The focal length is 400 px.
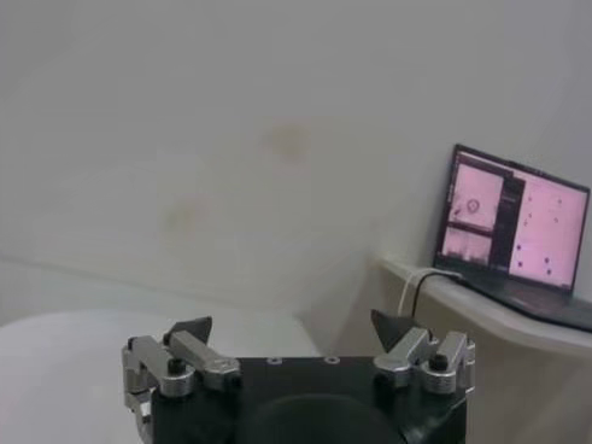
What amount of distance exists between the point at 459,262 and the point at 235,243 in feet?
1.48

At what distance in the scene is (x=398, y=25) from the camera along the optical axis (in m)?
0.76

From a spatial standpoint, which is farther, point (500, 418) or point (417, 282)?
point (500, 418)

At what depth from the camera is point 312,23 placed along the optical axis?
71.8 centimetres

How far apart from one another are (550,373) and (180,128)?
963 millimetres

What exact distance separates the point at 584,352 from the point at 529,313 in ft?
0.25

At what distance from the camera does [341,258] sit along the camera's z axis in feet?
2.62

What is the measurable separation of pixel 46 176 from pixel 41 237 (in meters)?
0.10

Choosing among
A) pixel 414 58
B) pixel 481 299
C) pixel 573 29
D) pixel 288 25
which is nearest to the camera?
pixel 481 299

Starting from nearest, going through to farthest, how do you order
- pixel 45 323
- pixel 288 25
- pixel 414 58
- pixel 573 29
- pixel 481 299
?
pixel 45 323 → pixel 481 299 → pixel 288 25 → pixel 414 58 → pixel 573 29

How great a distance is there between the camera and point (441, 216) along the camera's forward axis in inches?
32.11

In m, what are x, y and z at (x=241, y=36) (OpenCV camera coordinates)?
(-0.095, -0.320, 0.688)

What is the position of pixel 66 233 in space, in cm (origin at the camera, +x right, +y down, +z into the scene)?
(-39.1, 1.9, 65.5)

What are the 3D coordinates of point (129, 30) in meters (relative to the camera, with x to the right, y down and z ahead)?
(-0.273, -0.313, 0.639)

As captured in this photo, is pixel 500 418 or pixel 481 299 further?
pixel 500 418

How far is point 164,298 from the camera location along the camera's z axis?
67.4 centimetres

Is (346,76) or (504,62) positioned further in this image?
(504,62)

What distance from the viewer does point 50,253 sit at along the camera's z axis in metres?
0.65

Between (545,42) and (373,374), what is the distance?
95.4 centimetres

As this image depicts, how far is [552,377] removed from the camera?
3.044 ft

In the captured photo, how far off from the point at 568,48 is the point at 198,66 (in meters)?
0.78

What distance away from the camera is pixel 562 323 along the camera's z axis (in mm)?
561

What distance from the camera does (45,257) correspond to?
65.1 cm
